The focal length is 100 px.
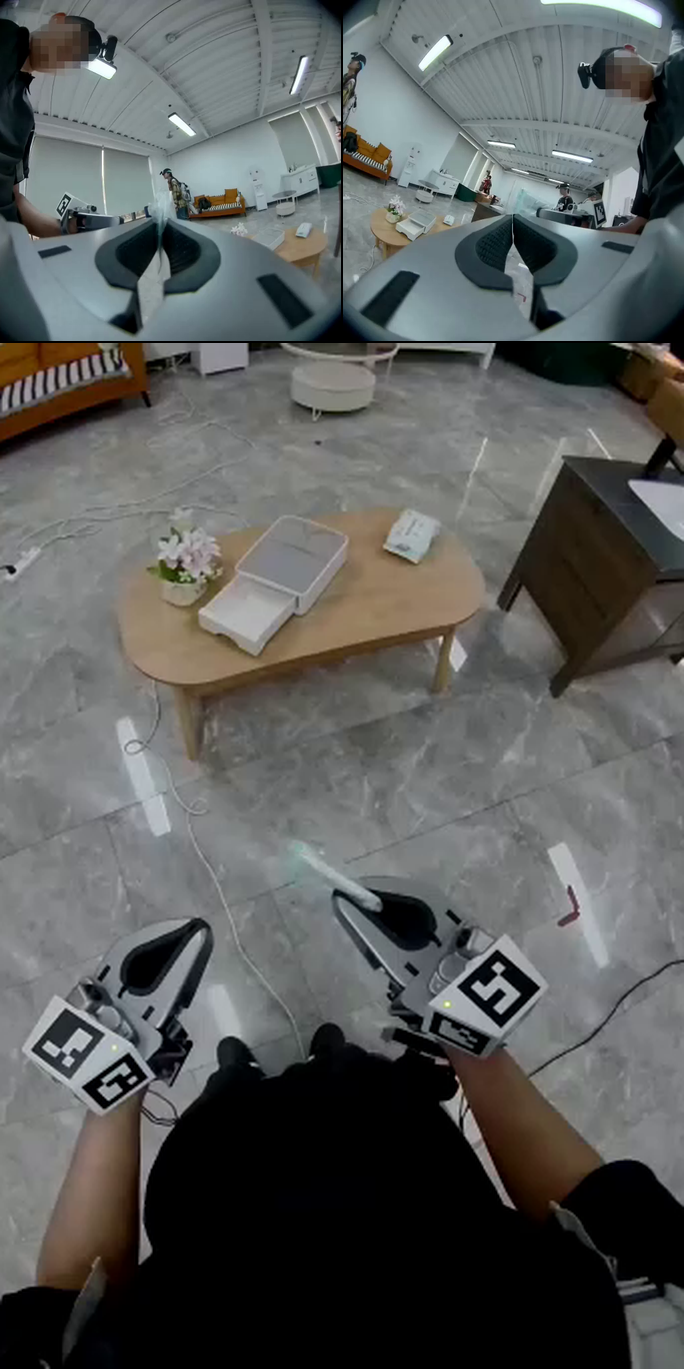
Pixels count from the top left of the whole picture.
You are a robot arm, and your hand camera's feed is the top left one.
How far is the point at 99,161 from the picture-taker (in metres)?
2.21

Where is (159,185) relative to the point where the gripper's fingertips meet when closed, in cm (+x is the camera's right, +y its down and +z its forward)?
(-42.3, 51.7, 361.3)

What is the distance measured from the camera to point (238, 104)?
7.089 feet

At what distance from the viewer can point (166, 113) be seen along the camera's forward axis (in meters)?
2.23

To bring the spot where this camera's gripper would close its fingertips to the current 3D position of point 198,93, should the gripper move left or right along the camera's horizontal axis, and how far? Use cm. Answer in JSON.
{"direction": "right", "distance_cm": 64.4}

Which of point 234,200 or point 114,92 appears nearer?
point 114,92

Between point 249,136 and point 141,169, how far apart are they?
12.581 feet

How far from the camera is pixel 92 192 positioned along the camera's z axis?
6.321ft

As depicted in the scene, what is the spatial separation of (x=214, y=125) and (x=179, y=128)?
1.24 m

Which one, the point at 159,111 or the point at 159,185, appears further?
the point at 159,185

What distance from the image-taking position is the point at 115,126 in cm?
222.7

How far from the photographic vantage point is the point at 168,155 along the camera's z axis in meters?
4.58

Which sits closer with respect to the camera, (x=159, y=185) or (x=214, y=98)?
(x=214, y=98)

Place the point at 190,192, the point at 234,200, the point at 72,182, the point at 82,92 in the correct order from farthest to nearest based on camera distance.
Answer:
the point at 190,192 → the point at 234,200 → the point at 72,182 → the point at 82,92

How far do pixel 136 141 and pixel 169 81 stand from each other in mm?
2099

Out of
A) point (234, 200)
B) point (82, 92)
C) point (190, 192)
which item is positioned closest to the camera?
point (82, 92)

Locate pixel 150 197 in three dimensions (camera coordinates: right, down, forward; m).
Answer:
(-0.679, 0.945, 3.374)

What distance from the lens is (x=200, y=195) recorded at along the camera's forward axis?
364.3 centimetres

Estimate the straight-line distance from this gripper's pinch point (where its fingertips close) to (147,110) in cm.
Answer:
241.1

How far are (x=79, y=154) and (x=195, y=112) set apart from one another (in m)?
3.09

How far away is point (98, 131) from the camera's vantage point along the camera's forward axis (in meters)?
2.06

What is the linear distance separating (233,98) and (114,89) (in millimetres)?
2660

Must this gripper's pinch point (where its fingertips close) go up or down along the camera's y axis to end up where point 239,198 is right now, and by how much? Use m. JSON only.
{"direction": "down", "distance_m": 0.756}

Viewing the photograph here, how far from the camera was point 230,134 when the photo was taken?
3166 millimetres

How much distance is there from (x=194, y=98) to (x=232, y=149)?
85.38 inches

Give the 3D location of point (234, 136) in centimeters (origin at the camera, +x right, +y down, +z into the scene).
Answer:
(222.9, -117.8, 308.8)

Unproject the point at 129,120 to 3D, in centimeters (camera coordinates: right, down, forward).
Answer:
(-98.9, -121.8, 216.6)
